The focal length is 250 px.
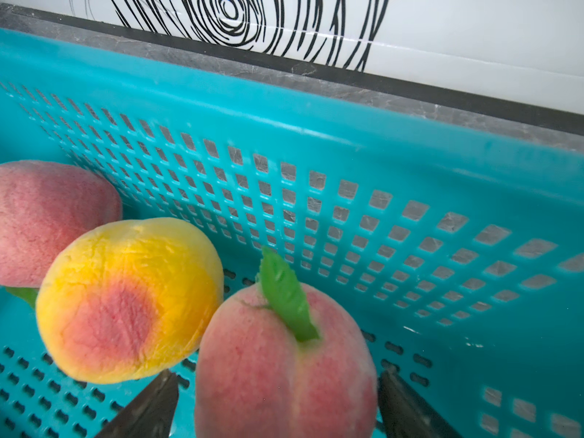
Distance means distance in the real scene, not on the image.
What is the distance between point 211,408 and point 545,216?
0.104m

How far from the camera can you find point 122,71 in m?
0.085

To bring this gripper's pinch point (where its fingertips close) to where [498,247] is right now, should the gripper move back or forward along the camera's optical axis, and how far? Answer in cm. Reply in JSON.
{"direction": "back", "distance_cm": 1.9}

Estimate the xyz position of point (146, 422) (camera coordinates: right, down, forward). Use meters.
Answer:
(-0.042, 0.055, 0.068)

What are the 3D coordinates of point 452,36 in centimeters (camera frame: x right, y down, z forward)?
(12.5, -13.4, 20.0)

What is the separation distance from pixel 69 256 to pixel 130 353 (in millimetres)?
44

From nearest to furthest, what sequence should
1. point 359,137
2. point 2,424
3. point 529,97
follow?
1. point 359,137
2. point 2,424
3. point 529,97

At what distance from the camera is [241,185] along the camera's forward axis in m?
0.106

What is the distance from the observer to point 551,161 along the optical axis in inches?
2.43

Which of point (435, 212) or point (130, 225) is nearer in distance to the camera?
point (435, 212)

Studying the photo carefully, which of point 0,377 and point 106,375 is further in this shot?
point 0,377

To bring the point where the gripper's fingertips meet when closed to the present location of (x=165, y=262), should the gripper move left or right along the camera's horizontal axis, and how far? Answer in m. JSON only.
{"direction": "left", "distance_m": 0.048}

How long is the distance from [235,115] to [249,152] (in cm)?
1.3

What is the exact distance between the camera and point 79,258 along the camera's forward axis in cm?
9.2

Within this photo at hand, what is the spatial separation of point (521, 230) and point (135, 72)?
12.8cm

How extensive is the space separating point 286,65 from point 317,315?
24.3cm

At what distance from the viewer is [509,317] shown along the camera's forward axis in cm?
9.9

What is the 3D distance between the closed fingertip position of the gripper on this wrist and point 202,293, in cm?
4.2

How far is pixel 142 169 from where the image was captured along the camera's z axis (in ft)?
0.421

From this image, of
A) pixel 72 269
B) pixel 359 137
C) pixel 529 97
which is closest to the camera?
pixel 359 137

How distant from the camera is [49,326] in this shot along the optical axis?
8.7 centimetres

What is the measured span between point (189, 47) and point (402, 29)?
0.224m

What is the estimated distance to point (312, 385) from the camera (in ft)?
0.251

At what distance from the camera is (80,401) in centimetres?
14.0

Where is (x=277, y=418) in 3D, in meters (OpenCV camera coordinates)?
(-0.004, 0.055, 0.072)

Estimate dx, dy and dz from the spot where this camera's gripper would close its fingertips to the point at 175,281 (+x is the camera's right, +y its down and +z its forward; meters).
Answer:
(-0.043, -0.026, 0.003)

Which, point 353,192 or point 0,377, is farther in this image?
point 0,377
